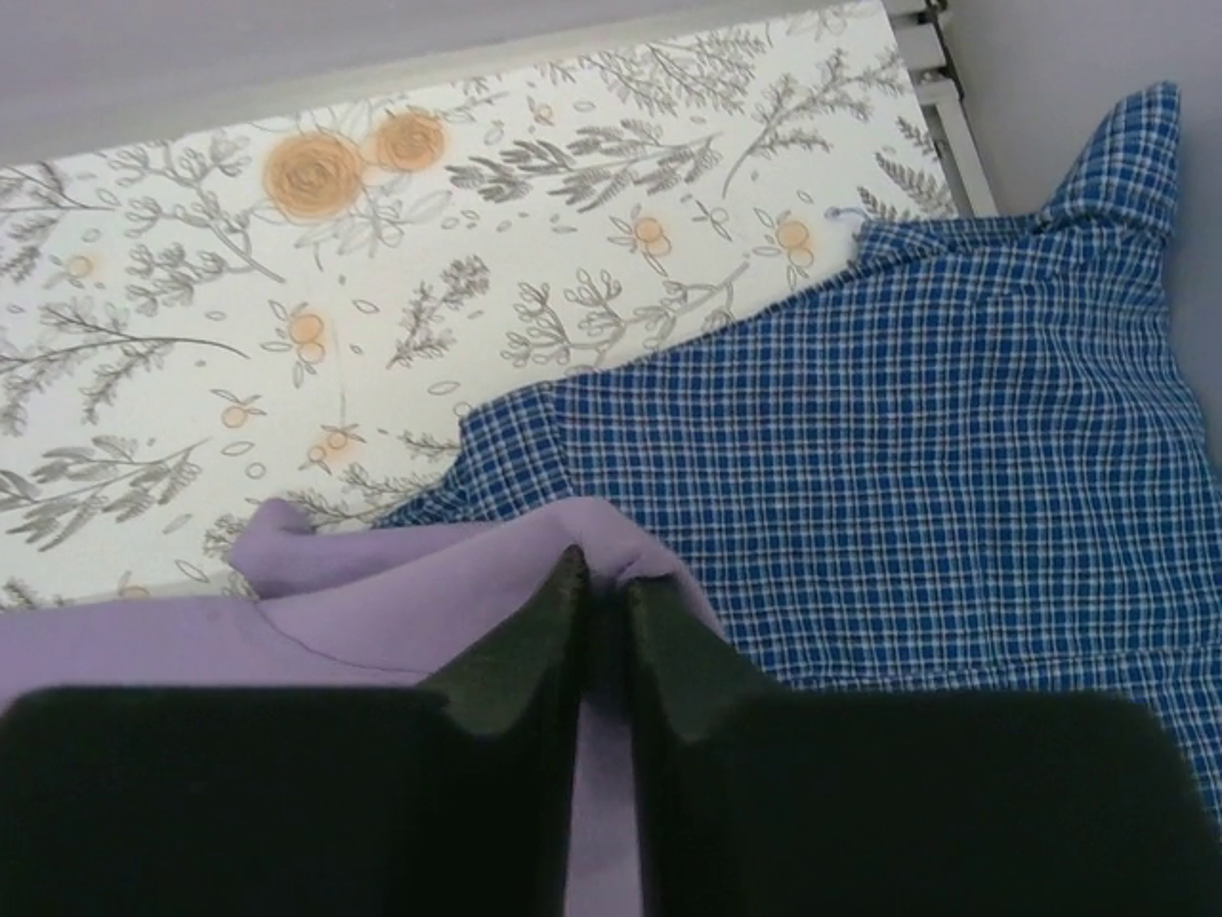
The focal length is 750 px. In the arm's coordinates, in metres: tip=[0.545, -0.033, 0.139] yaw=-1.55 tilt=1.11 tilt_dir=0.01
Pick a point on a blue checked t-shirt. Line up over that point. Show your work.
Blue checked t-shirt: pixel (915, 480)
Going straight down, the gripper lands at: (604, 563)
Gap right in the picture ≈ 0.103 m
Gap up in the picture ≈ 0.037 m
Picture right, in the arm's axes = (cos(yaw), sin(yaw)) = (cos(-1.55), sin(-1.55)) = (0.021, -1.000)
Picture up, in the arm's axes = (-sin(yaw), cos(yaw)) = (1.000, 0.021)
Move = gap right * picture right + gap up * picture up = 0.103 * (0.021, -1.000) + 0.037 * (1.000, 0.021) = (0.039, -0.102) m
New position = tip + move = (0.545, -0.033) + (0.039, -0.102) = (0.584, -0.135) m
Length of the move = sqrt(0.039^2 + (-0.102)^2) = 0.109 m
Lined up before the move (within 0.02 m)? 0.109 >= 0.02, so no
